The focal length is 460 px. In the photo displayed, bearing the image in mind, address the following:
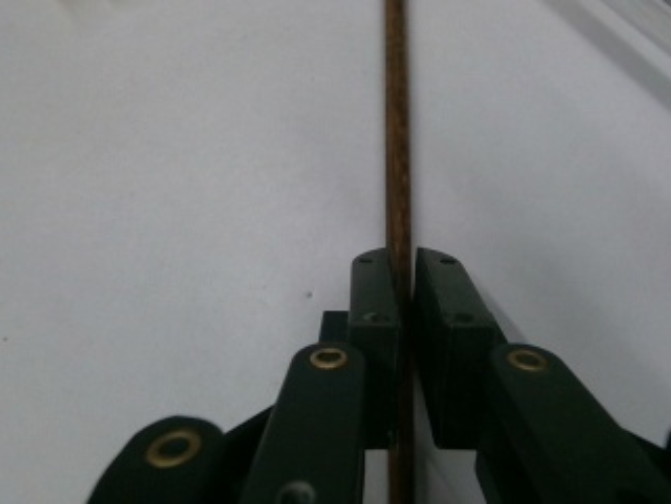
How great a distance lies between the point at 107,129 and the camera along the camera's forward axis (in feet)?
0.46

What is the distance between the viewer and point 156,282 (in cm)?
11.9

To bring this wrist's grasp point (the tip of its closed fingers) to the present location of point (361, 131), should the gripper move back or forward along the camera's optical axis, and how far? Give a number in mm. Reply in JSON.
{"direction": "forward", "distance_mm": 19}

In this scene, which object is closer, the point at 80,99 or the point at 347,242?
the point at 347,242

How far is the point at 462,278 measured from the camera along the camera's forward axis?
85 millimetres

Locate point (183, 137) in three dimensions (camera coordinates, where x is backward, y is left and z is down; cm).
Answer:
(-13.5, 4.4, -3.4)

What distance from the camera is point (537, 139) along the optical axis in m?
0.12

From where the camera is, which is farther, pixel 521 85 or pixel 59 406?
pixel 521 85

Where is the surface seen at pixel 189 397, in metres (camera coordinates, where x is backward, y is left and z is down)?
(-0.107, 0.034, 0.034)

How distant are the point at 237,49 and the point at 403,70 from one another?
5.4 centimetres

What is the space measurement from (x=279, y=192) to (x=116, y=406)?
0.216 ft

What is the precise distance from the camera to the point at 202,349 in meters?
0.11

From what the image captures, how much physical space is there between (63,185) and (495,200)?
4.75 inches

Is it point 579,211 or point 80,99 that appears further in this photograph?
point 80,99

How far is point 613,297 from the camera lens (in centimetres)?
10.5

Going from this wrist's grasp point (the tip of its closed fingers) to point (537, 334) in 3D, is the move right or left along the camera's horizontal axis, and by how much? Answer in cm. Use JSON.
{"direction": "right", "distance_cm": 3.3}

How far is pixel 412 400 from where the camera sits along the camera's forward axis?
86 mm

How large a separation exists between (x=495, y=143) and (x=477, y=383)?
0.08 meters

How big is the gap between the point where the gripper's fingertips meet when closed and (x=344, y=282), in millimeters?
12

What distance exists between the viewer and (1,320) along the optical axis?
0.12m

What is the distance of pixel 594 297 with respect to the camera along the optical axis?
10.6 cm

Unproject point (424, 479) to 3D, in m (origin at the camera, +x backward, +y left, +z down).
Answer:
(-0.083, -0.016, 0.042)

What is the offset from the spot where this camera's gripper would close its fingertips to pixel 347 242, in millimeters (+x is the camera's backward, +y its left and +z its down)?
(-6, 11, -9)

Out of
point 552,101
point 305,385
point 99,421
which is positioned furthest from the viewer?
point 552,101

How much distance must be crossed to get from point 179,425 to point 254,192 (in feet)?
0.26

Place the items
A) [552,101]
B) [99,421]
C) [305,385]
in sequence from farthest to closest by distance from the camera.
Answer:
[552,101] > [99,421] > [305,385]
